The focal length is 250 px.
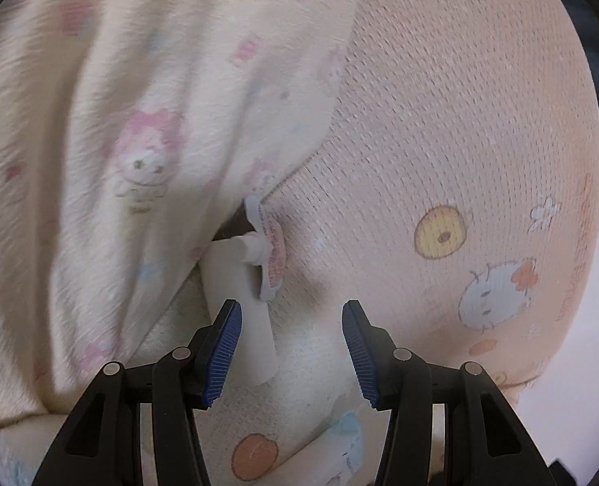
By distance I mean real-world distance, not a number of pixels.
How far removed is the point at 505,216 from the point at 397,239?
0.453 ft

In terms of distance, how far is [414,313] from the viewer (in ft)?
1.00

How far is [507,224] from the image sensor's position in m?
0.21

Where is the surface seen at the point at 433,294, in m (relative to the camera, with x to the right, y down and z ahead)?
(0.174, 0.067, 0.288)

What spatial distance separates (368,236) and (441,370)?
17.7cm

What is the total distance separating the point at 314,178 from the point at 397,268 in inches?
5.43

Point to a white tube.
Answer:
(240,297)

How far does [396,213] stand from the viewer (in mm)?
225

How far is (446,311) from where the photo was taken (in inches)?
12.25

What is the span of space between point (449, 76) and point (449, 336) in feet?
1.26

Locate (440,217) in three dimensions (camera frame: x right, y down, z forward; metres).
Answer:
(0.144, -0.026, 0.227)

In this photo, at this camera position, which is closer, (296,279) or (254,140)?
(254,140)

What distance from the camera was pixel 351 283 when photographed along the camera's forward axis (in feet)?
0.86

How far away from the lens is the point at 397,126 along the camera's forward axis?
17.9 centimetres

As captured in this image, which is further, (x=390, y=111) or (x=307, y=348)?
(x=307, y=348)

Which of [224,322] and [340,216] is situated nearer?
[224,322]

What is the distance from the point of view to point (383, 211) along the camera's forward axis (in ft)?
0.74

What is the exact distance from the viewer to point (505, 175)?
18.4 cm
